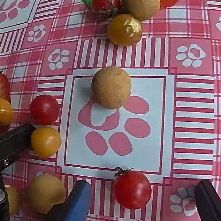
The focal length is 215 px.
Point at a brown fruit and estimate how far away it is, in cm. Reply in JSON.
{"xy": [111, 87], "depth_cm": 11.8}
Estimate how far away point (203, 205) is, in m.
0.10
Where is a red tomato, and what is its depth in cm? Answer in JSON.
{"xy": [131, 189], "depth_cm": 11.1}
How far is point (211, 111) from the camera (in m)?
0.13
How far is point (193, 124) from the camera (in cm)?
12.8
